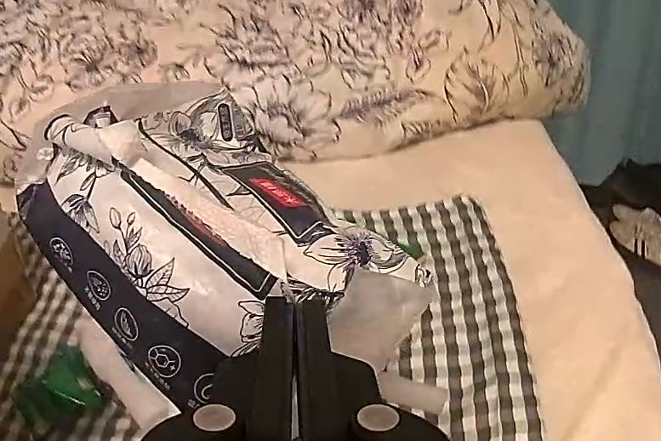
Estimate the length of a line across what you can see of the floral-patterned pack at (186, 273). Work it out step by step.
Physical size ≈ 7.3 cm
Endpoints: (121, 349), (279, 167)
Size in the image = sqrt((279 - 121)^2 + (349 - 167)^2) = 241 px
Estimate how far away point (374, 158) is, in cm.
64.3
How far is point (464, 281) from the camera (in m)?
0.442
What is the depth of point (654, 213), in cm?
131.2
